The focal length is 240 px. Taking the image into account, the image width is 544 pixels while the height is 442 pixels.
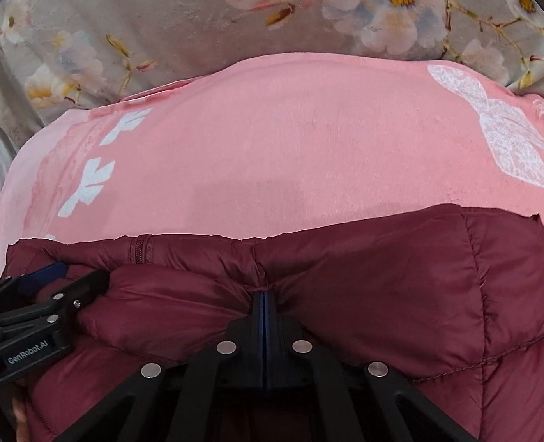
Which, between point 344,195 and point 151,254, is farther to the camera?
point 344,195

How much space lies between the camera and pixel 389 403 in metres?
0.047

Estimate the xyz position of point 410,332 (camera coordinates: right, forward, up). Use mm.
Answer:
(57, 80, -44)

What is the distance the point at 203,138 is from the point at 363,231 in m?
0.211

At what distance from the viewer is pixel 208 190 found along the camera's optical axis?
0.689 feet

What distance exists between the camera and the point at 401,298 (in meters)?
0.089

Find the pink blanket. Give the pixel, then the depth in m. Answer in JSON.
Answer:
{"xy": [264, 154], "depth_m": 0.218}

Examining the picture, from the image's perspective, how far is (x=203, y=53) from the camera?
0.331m

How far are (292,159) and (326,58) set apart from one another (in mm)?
243

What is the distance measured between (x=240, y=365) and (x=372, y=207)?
0.134 meters

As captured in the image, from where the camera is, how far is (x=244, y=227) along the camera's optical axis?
6.99 inches

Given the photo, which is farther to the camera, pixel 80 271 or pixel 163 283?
pixel 80 271

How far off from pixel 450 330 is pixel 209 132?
0.916 ft

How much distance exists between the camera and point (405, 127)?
0.196 meters

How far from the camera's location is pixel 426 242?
0.100 meters

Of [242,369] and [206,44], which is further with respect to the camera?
[206,44]

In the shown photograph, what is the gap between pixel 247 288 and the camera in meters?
0.122

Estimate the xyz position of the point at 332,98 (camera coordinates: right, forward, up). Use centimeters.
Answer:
(6.7, 23.8, 13.6)
